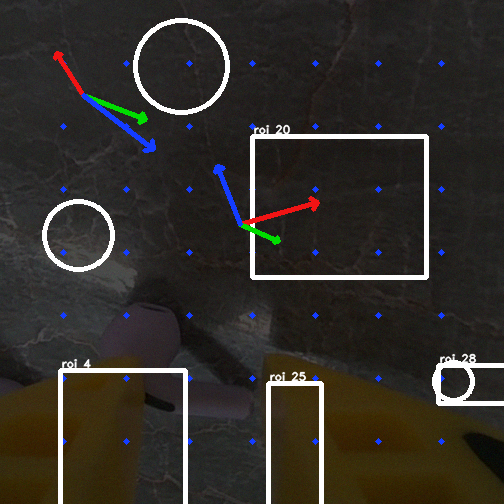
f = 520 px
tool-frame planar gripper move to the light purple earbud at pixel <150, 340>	Left 0.4 inches / up 0.1 inches.
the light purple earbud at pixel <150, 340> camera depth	3.9 inches.
